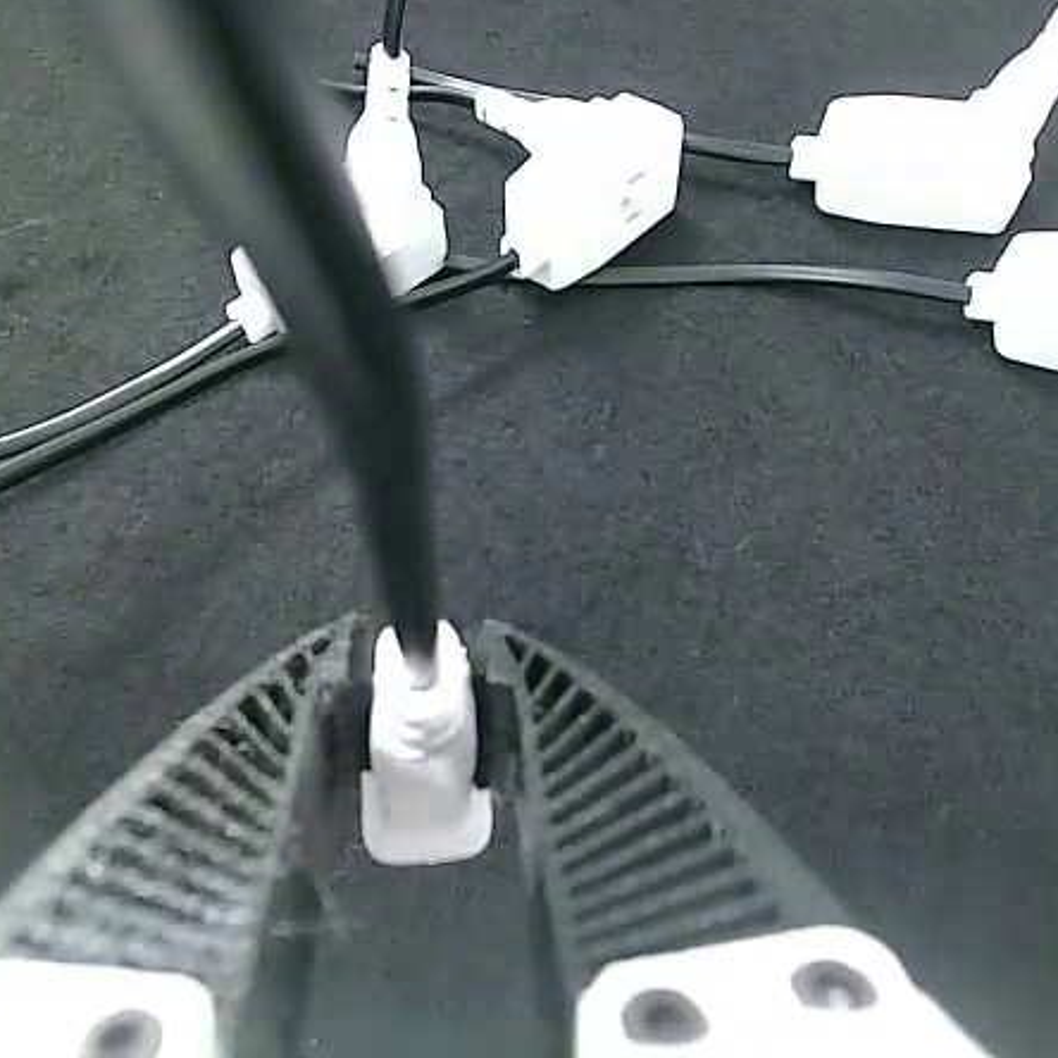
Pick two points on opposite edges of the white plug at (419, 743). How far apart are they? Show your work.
Real span ≈ 1.2 cm
Endpoints: (368, 743), (475, 743)
Span in the image = 475 - 368 = 107 px
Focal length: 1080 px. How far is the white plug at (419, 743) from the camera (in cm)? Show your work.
Distance = focal length × real span / span in the image = 1080 × 1.2 / 107 = 12.1 cm
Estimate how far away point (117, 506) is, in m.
0.248
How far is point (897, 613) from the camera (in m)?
0.225
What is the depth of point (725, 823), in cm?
9.2
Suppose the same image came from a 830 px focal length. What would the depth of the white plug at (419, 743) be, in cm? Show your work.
Distance = focal length × real span / span in the image = 830 × 1.2 / 107 = 9.3 cm
